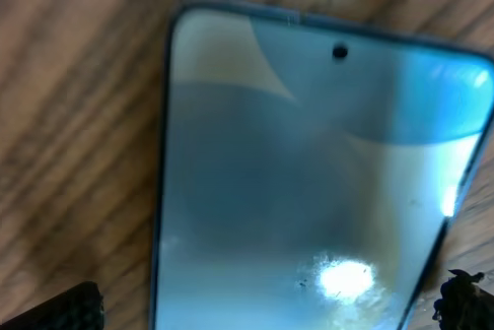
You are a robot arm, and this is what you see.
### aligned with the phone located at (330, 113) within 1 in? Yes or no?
no

